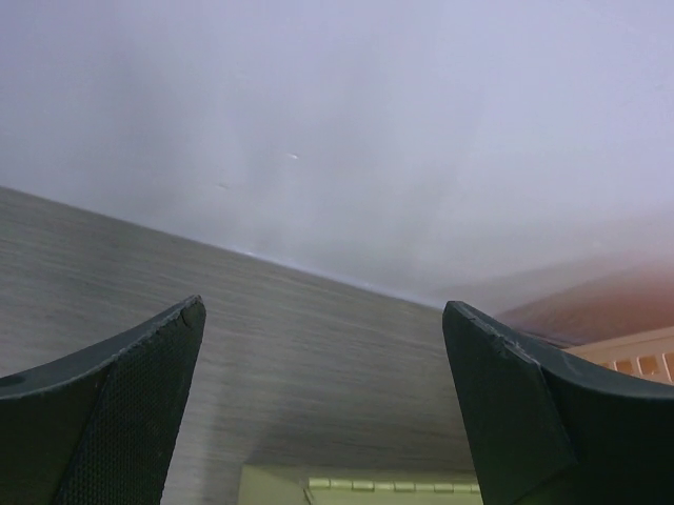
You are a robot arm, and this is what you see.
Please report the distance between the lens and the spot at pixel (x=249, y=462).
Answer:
approximately 0.35 m
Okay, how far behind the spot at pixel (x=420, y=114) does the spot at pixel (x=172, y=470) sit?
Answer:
approximately 0.10 m
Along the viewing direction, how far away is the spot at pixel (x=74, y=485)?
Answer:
approximately 0.07 m
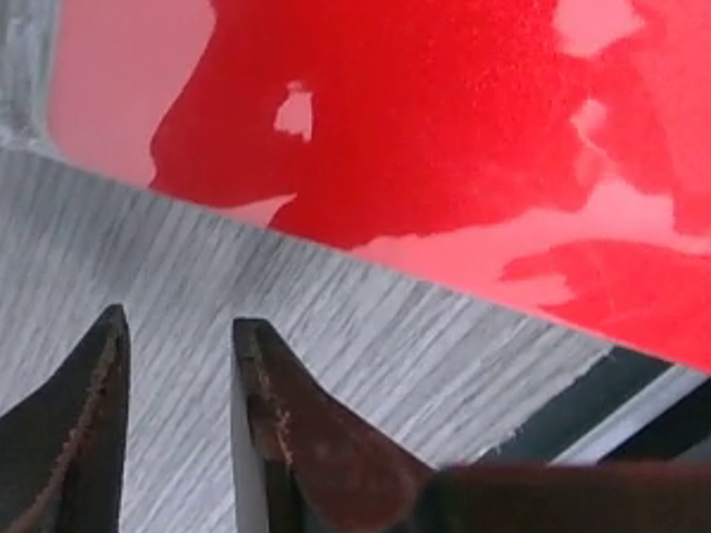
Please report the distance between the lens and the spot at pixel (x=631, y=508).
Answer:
approximately 0.04 m
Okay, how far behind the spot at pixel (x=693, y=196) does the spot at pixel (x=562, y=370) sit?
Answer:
approximately 0.05 m
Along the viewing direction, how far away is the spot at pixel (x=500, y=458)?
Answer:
approximately 0.20 m
